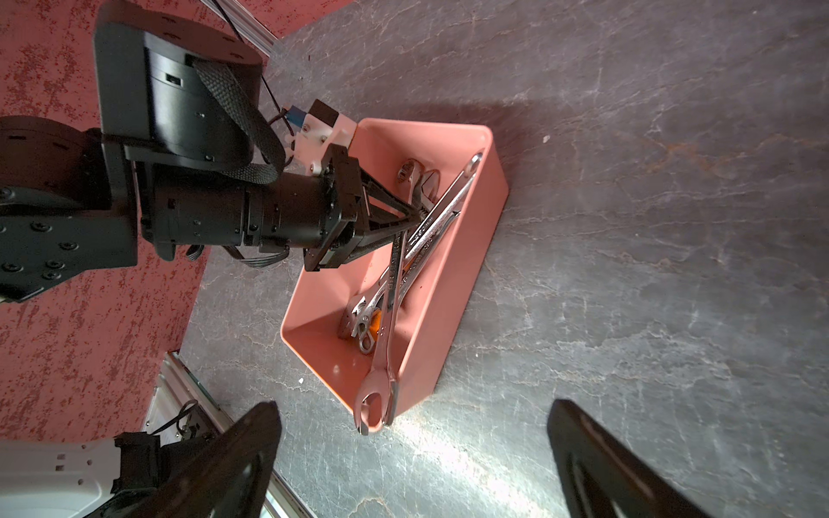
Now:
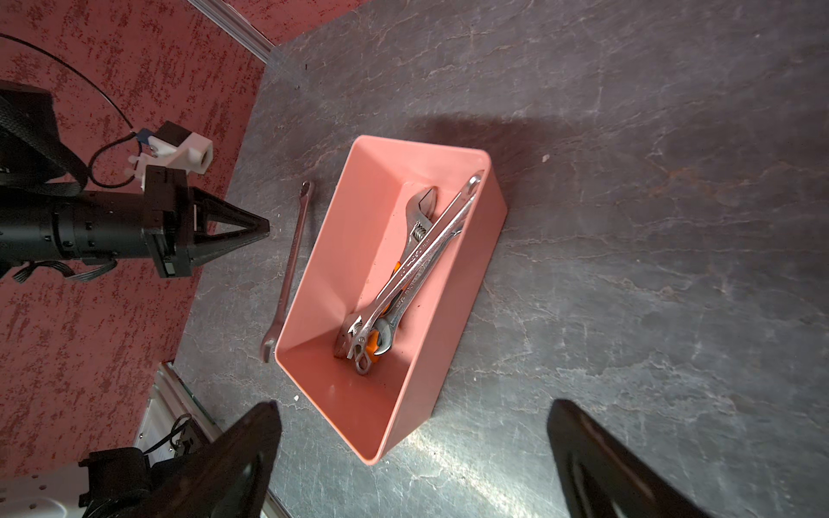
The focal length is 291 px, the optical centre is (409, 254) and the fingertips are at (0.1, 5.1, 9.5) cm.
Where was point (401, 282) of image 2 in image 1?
[403, 262]
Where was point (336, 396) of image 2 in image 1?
[340, 375]
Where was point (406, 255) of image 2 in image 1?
[408, 236]
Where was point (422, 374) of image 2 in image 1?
[423, 352]
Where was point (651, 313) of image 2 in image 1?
[649, 285]
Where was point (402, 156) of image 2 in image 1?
[405, 138]
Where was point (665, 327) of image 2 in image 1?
[663, 298]
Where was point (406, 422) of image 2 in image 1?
[409, 398]
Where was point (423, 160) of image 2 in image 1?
[425, 141]
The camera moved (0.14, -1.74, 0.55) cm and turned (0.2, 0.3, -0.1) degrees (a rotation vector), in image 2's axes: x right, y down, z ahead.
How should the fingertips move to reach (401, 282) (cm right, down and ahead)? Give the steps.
Same point in image 1: (403, 262)
Lens distortion: small, but non-square pixels can throw off triangulation
Depth by eye ≈ 28.5 cm
Right of the camera ≈ -0.7 cm
Down from the camera ≈ 2.5 cm
From the fingertips = (right, down, depth) - fingertips = (-0.7, 2.5, 28.5) - (0.1, 5.1, 9.5) = (-0.8, -2.6, 19.0) cm
Between the fingers? no
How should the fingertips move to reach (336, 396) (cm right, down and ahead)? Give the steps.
Same point in image 1: (340, 375)
Lens distortion: small, but non-square pixels can throw off triangulation
Depth by eye ≈ 27.2 cm
Right of the camera ≈ -6.9 cm
Down from the camera ≈ 12.4 cm
From the fingertips = (right, down, depth) - fingertips = (-6.9, 12.4, 27.2) - (0.1, 5.1, 9.5) = (-7.0, 7.3, 17.7) cm
Between the fingers? no
